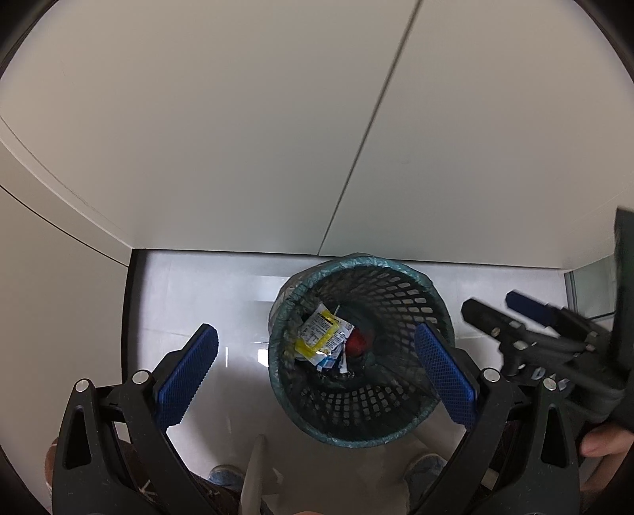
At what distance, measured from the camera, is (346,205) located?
0.310 m

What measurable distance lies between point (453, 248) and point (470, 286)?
0.266 metres

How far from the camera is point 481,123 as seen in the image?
0.488 feet

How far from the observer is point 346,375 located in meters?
0.493

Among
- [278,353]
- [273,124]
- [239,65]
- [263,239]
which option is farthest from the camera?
[263,239]

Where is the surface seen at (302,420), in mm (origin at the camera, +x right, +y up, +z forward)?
(-16, -206, 265)

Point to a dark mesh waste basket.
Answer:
(396, 419)

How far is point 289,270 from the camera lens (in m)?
0.580

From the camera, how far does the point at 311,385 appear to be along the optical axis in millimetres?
434

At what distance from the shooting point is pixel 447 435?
18.57 inches

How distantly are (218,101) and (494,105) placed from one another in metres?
0.223

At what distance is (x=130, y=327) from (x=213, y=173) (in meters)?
0.541

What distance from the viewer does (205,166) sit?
229 millimetres

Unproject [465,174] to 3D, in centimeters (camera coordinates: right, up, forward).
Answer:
(16.7, 9.5, 22.1)

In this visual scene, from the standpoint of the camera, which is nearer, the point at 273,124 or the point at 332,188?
the point at 273,124

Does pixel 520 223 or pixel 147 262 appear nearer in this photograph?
pixel 520 223

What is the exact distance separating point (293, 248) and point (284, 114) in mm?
312

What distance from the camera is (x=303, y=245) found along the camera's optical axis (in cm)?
44.8

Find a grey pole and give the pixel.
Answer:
(251, 476)
